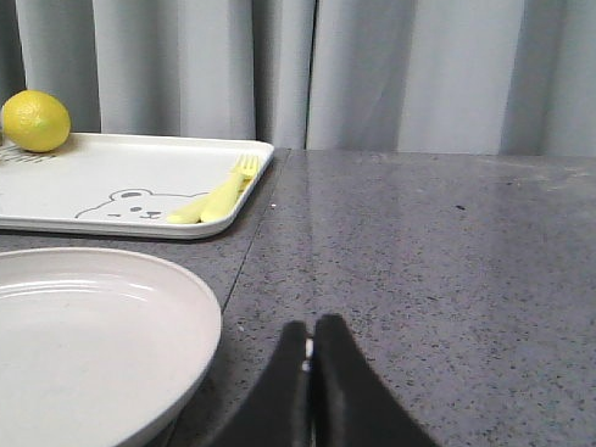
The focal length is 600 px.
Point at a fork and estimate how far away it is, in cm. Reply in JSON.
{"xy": [219, 202], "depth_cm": 49.0}
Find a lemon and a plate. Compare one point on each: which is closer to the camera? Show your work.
Lemon: pixel (35, 119), depth ≈ 62.5 cm
Plate: pixel (65, 353), depth ≈ 30.4 cm
Comparison: 30.4 < 62.5
Answer: plate
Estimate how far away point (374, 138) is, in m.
0.73
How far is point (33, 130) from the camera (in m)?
0.62
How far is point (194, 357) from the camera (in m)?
0.28
